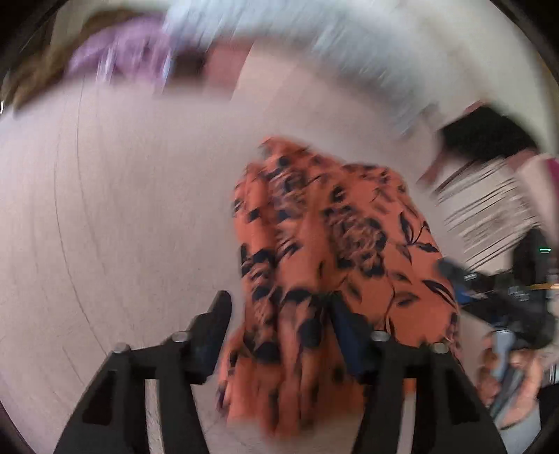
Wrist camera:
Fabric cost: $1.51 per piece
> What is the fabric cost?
$1.51 per piece
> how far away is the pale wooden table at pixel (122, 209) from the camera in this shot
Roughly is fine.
roughly 176mm
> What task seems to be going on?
Handling or folding cloth
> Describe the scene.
An orange-red cloth with a dark floral pattern lies bunched up on a pale surface, with black gripper fingers in front of it. Other fabrics, including a purple one, are blurred in the background. Part of a hand and another black device can be seen at the right.
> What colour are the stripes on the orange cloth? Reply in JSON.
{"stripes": null, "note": "The orange cloth has a dark floral pattern, not stripes."}
